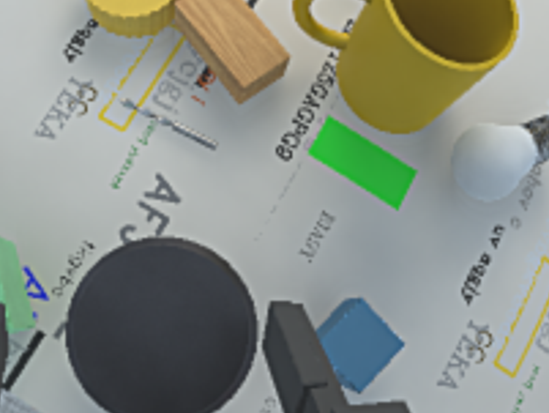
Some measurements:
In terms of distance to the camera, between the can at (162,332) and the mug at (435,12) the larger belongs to the mug.
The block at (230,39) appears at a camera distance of 33 cm.
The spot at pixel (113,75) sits 35 cm from the camera.
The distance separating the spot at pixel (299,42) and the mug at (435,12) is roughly 9 cm.
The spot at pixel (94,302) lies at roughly 22 cm from the camera.
